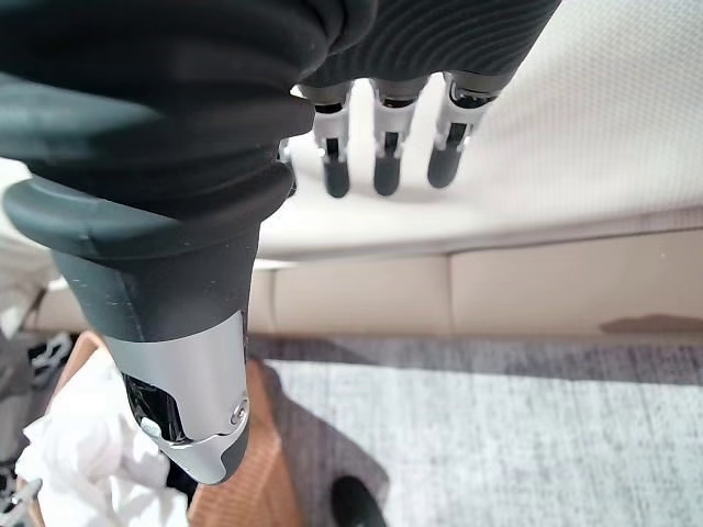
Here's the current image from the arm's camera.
<question>The surface at column 653, row 105 — depth? No need to be exact.</question>
<answer>8 inches</answer>
<question>How much farther from the viewer is the surface at column 311, row 408 than the surface at column 104, row 444? No need to be exact.</question>
<answer>8 inches</answer>
<question>farther from camera: the surface at column 676, row 213 than the surface at column 98, row 127? Answer yes or no.</question>
<answer>Yes</answer>
<question>Say which is more distant from the camera: the surface at column 492, row 200 or the surface at column 250, row 482.</question>
<answer>The surface at column 250, row 482</answer>
